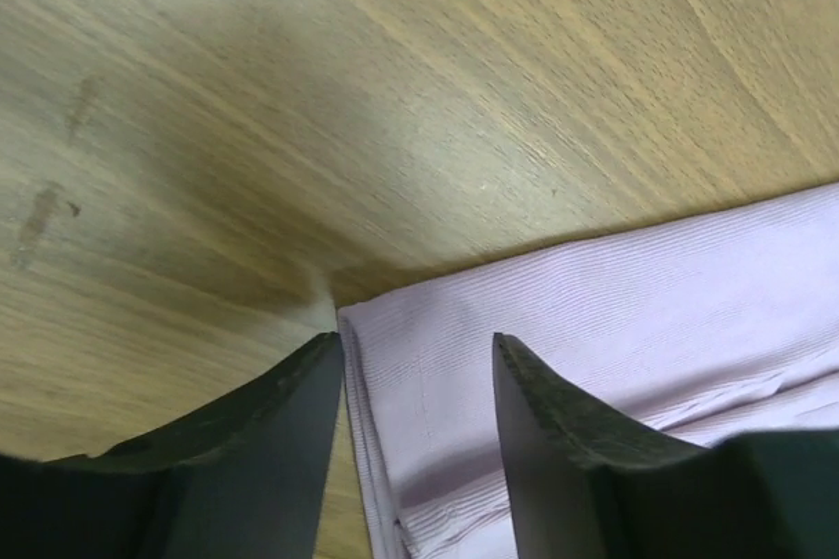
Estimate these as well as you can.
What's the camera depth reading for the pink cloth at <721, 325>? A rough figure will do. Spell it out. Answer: Twenty-three centimetres.
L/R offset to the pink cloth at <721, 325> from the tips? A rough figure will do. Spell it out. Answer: Right: thirteen centimetres.
